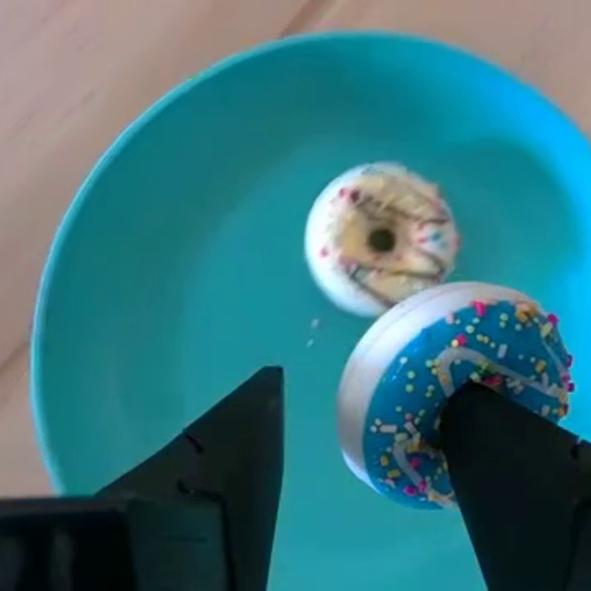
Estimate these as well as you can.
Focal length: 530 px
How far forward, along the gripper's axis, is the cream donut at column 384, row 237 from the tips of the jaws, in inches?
2.6 inches
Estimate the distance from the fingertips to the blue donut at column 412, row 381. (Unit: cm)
2.1 centimetres
